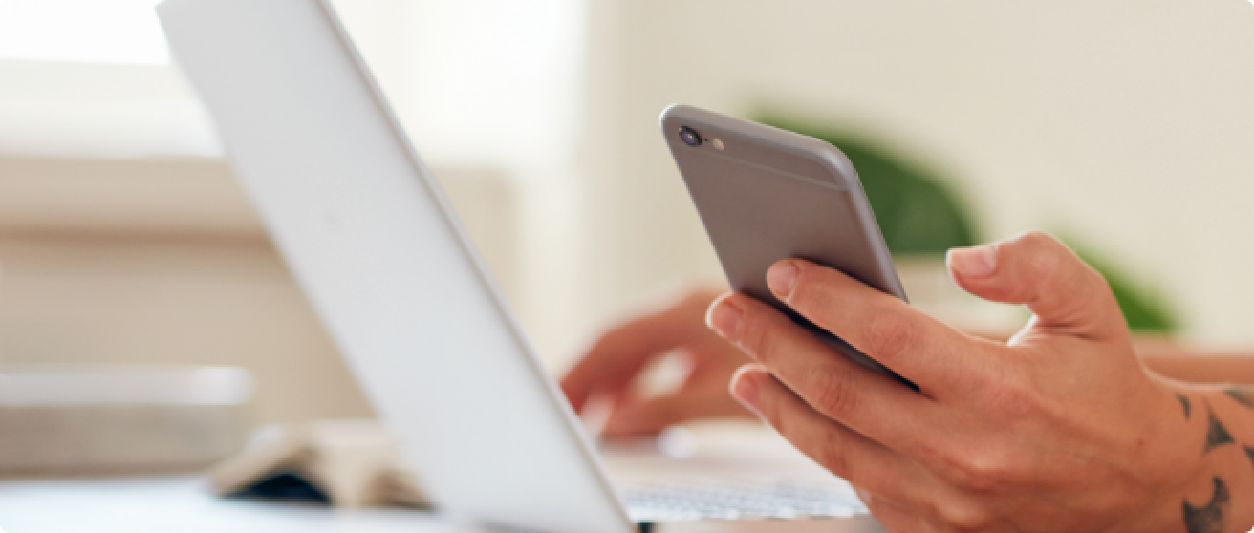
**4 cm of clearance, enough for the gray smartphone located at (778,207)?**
no

